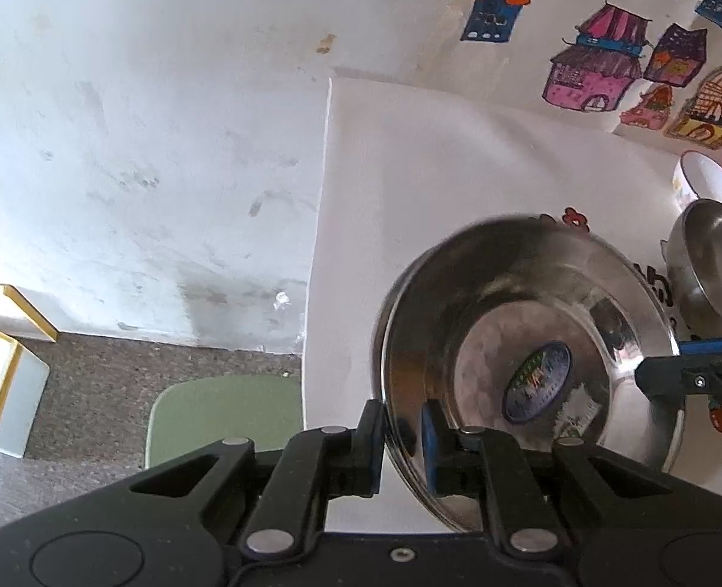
Q: Which is nearest the camera out of point (449,202) and point (300,350)?
A: point (449,202)
Q: Which is nearest the camera out of point (587,86) and point (298,492)?
A: point (298,492)
Q: Which is nearest the camera out of point (178,233) and point (293,487)?
A: point (293,487)
Q: Say the depth of point (330,319). Give it in mm. No need to be exact.
A: approx. 235 millimeters
